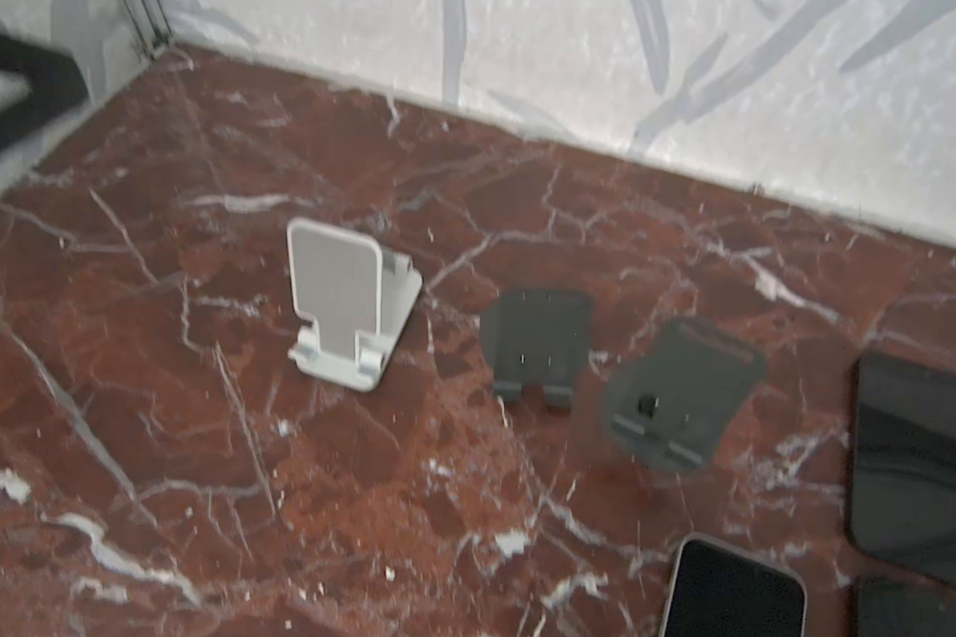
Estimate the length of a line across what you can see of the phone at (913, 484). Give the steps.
True size ≈ 14.3 cm
Endpoints: (913, 363), (913, 570)
Apparent size = 570 − 363 = 207 px
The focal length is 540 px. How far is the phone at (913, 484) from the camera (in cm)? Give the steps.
Distance = focal length × true size ÷ apparent size = 540 × 14.3 ÷ 207 = 37.3 cm
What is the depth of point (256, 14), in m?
0.61
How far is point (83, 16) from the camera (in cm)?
60.8
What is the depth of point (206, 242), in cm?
47.5
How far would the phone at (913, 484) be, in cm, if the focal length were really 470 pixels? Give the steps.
Distance = focal length × true size ÷ apparent size = 470 × 14.3 ÷ 207 = 32.5 cm
